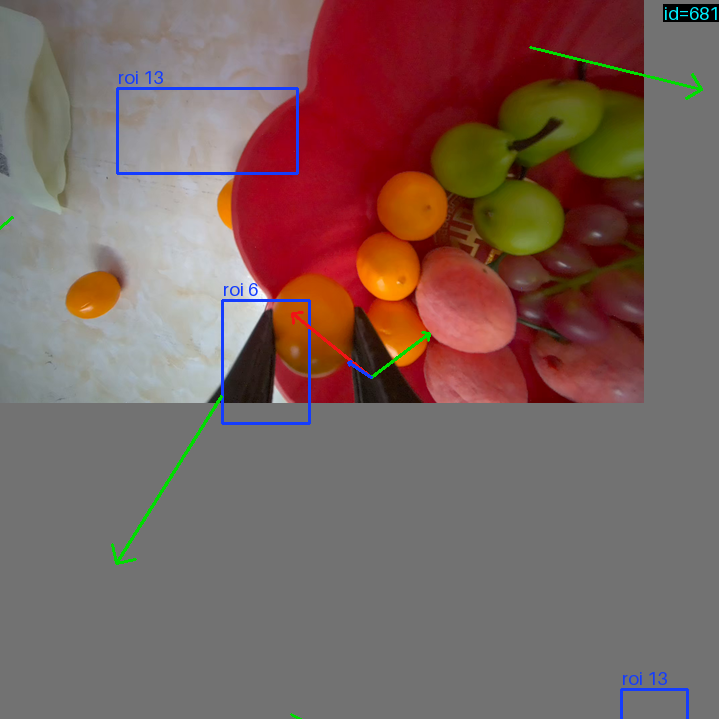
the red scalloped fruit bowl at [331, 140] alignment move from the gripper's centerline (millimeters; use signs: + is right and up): [10, 60]
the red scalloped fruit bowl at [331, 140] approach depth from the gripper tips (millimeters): 42
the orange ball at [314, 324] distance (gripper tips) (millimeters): 17
